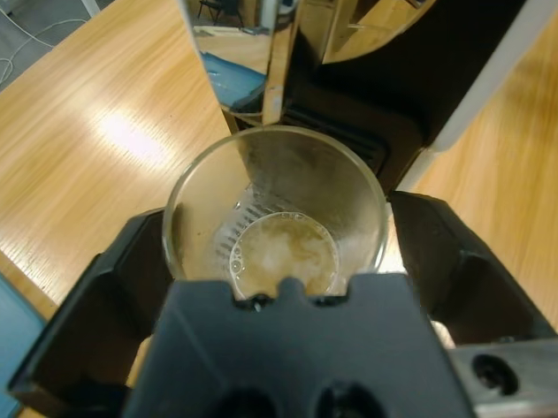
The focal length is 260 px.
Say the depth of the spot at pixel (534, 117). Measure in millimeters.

234

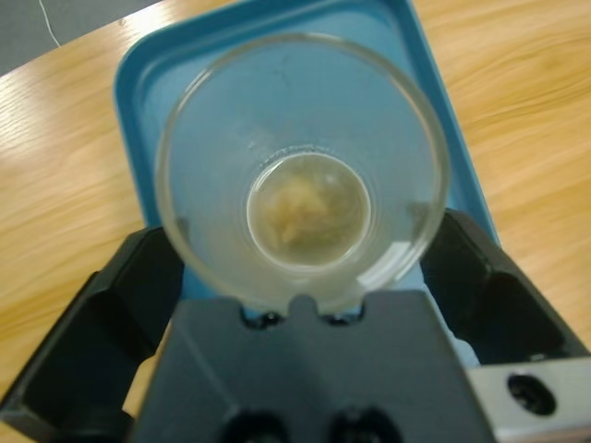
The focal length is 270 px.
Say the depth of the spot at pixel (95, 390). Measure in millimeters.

67

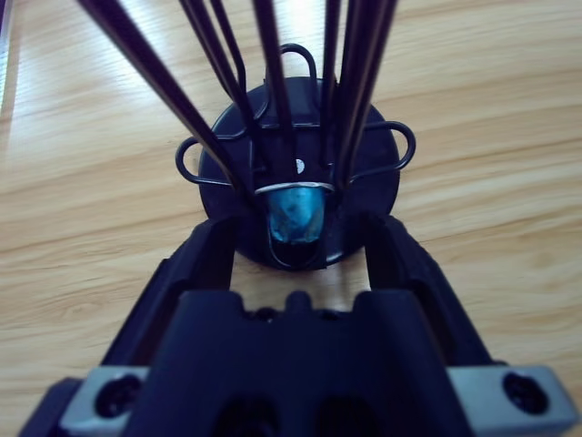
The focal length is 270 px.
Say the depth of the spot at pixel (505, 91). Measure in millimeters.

155

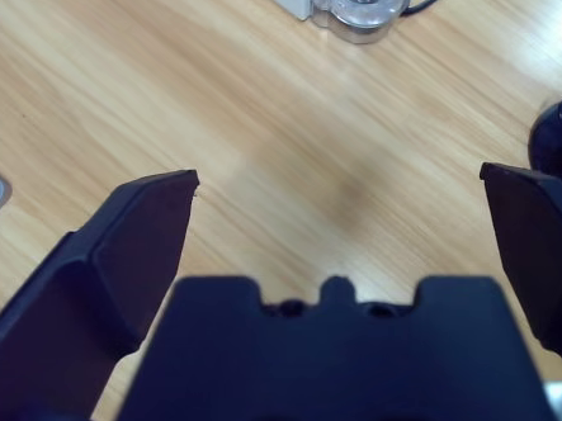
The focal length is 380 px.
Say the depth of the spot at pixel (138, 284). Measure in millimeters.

94

